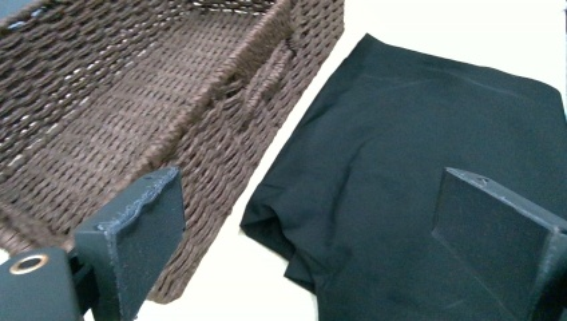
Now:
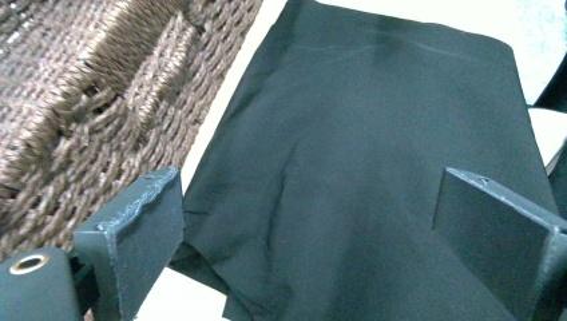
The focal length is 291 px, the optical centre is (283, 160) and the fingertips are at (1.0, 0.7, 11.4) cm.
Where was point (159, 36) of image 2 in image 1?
[272, 52]
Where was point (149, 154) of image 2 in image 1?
[245, 138]
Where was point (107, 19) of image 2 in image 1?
[248, 35]
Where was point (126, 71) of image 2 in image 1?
[250, 71]
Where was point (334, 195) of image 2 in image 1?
[391, 186]
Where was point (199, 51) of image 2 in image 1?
[289, 70]
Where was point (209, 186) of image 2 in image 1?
[288, 169]
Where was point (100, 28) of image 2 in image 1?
[244, 40]
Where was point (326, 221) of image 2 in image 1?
[383, 206]
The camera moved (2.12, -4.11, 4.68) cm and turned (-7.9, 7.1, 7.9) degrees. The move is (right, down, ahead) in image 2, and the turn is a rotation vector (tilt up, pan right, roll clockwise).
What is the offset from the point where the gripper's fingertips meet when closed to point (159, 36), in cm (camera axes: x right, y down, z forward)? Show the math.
Same point in image 1: (272, 52)
Lens distortion: small
With the camera's turn undone = (272, 52) rotated by (7.9, -7.1, -7.9) degrees = (215, 7)
Shift in x = 215 - 159 = 56 px
Pixels from centre = 215 - 283 = -68 px
Depth = (focal length · move right - pixels from centre · move ahead) / shift = (291 · 2.12 - (-68) · 4.68) / 56 = (616.92 - (-318.24)) / 56 = 935.16 / 56 = 16.7 cm
Right of the camera = (x - centre x) · depth / focal length = (159 - 283) · 16.7 / 291 = -7.1 cm
Down from the camera = (y - centre y) · depth / focal length = (36 - 160) · 16.7 / 291 = -7.1 cm
From the fingertips = (right, down, depth) - fingertips = (-7.1, -7.1, 16.7) - (1.0, 0.7, 11.4) = (-8.1, -7.8, 5.3) cm
Would closing now pinch that exact spot? no
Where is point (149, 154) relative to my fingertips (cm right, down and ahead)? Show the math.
Same point in image 1: (245, 138)
Lens distortion: small
With the camera's turn undone = (245, 138) rotated by (7.9, -7.1, -7.9) degrees = (201, 104)
Shift in x = 201 - 149 = 52 px
Pixels from centre = 201 - 283 = -82 px
Depth = (focal length · move right - pixels from centre · move ahead) / shift = (291 · 2.12 - (-82) · 4.68) / 52 = (616.92 - (-383.76)) / 52 = 1000.68 / 52 = 19.2 cm
Right of the camera = (x - centre x) · depth / focal length = (149 - 283) · 19.2 / 291 = -8.8 cm
Down from the camera = (y - centre y) · depth / focal length = (154 - 160) · 19.2 / 291 = -0.4 cm
From the fingertips = (right, down, depth) - fingertips = (-8.8, -0.4, 19.2) - (1.0, 0.7, 11.4) = (-9.8, -1.1, 7.8) cm
Would closing now pinch that exact spot? no
